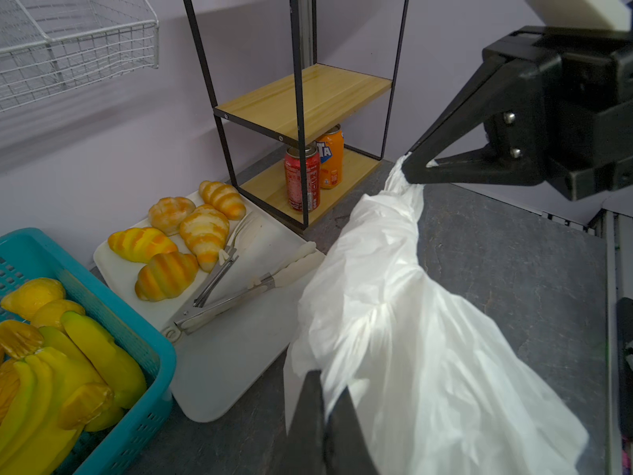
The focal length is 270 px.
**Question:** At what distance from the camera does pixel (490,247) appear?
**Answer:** 19 inches.

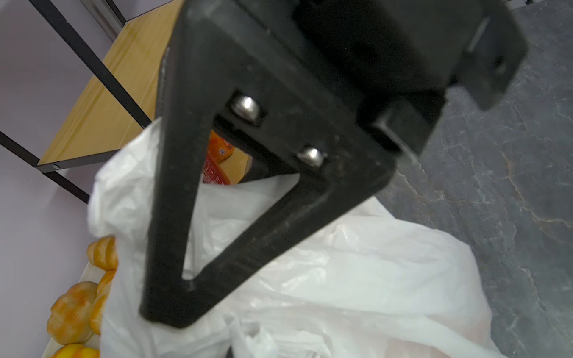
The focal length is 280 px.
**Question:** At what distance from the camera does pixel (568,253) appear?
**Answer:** 11 inches.

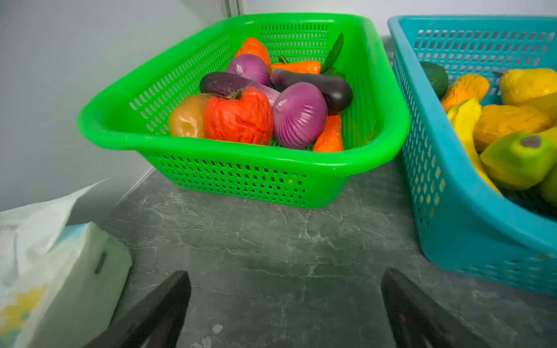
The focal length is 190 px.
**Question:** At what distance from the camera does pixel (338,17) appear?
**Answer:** 14 inches.

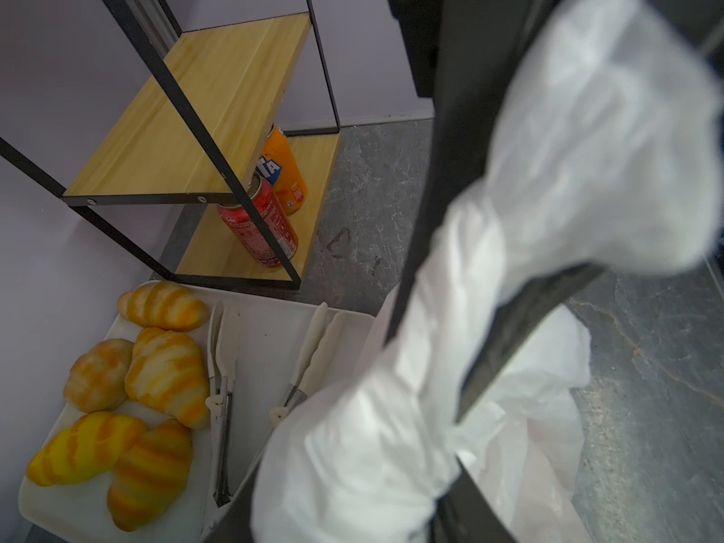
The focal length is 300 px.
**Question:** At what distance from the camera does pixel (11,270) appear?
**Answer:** 13 inches.

